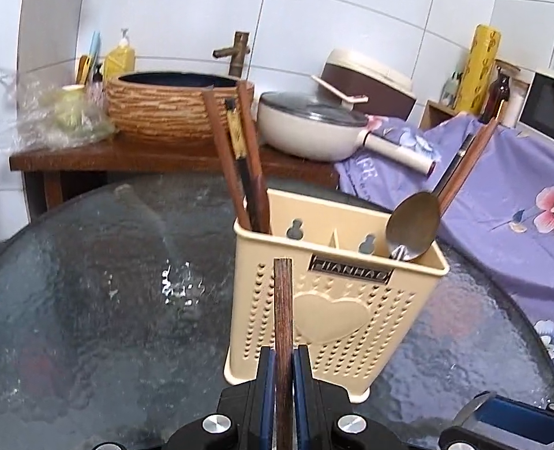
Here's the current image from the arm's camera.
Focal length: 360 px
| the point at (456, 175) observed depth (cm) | 25.3 |
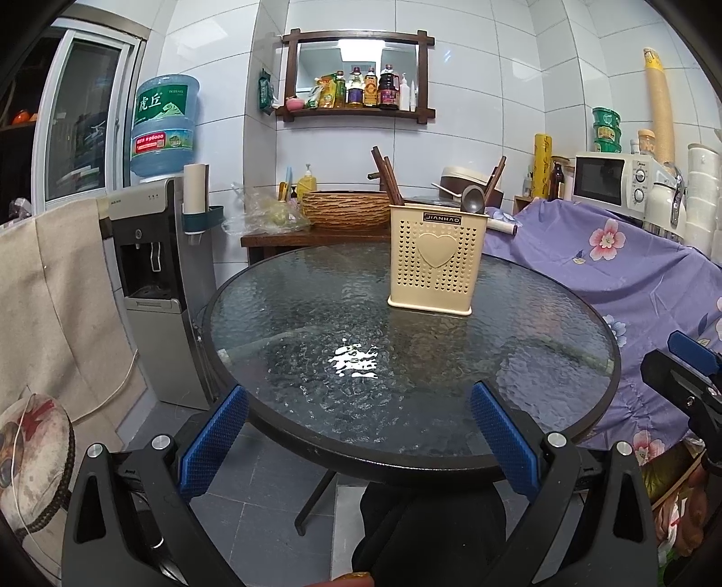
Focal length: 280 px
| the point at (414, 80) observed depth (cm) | 104.8 |
